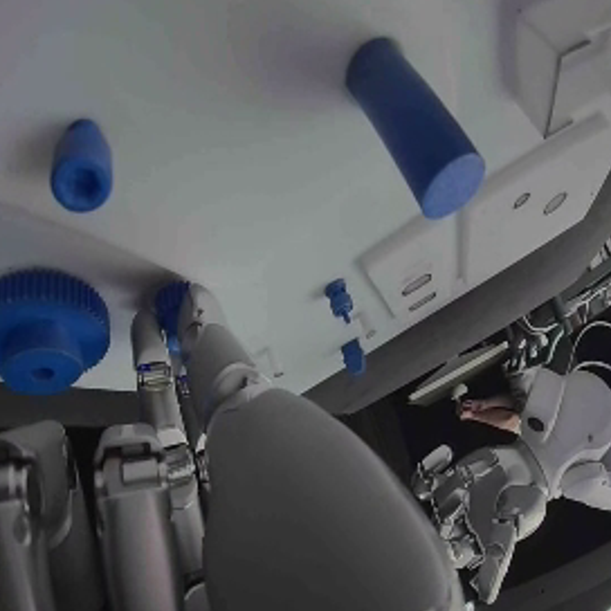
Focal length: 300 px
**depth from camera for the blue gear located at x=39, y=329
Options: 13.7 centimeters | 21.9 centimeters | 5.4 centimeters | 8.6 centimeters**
8.6 centimeters

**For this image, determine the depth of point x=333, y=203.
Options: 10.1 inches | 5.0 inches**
5.0 inches

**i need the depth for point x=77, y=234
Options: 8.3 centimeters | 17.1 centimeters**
8.3 centimeters

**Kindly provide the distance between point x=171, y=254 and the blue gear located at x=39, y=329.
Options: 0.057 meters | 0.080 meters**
0.057 meters

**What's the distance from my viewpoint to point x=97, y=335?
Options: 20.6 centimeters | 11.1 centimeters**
11.1 centimeters

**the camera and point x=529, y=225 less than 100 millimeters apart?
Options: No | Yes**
No

